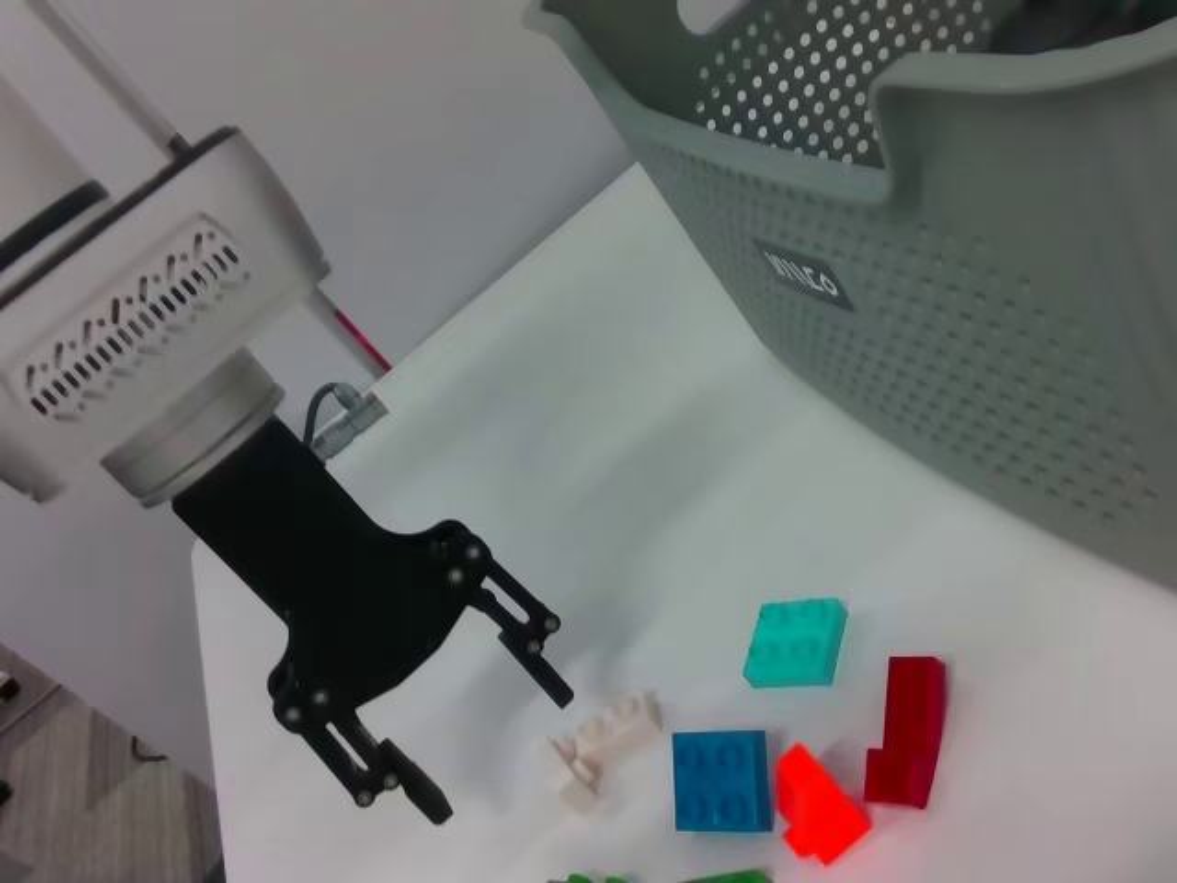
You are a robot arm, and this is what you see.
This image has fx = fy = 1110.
If a caption for this image read 'the small white plastic block @ x=618, y=731 is on the right, the teal block @ x=795, y=648 is on the left', would the caption contain an error?
(A) yes
(B) no
A
If a bug swapped left and right in a detector, which object would it wrongly call the left one, the small white plastic block @ x=618, y=731 or the teal block @ x=795, y=648?
(A) the teal block
(B) the small white plastic block
A
Which way should the grey perforated storage bin @ x=966, y=280 slide to reach the farther side edge of the photo, right or left?
(A) left
(B) right
A
